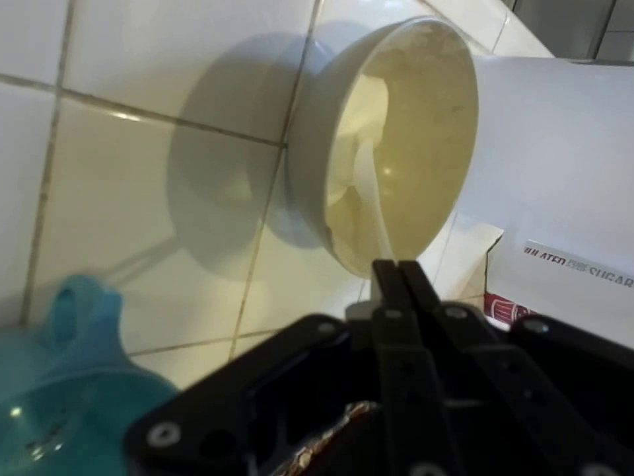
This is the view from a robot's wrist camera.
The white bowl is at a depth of 279 millimetres.
